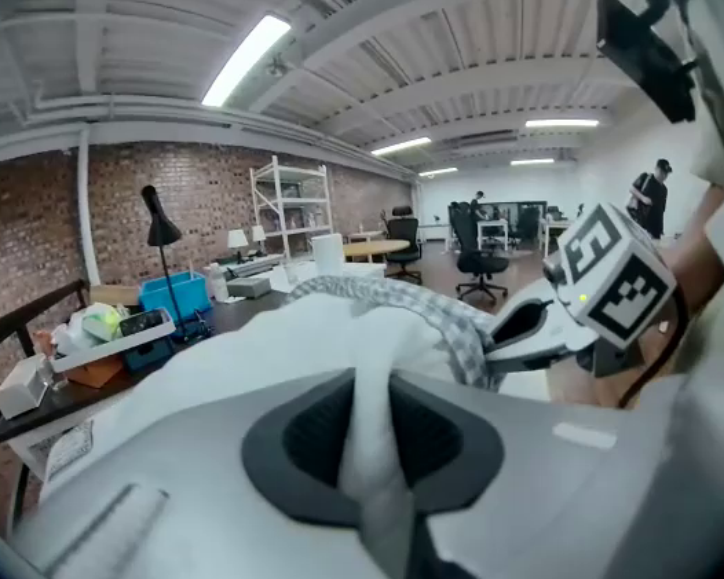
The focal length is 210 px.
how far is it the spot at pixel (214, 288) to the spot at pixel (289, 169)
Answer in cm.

220

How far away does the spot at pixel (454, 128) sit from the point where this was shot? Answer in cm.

325

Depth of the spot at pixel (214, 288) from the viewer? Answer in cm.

89

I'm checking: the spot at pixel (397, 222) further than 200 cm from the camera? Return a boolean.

True

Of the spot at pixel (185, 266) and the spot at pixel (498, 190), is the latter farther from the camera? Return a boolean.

True

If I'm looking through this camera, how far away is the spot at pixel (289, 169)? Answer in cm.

240

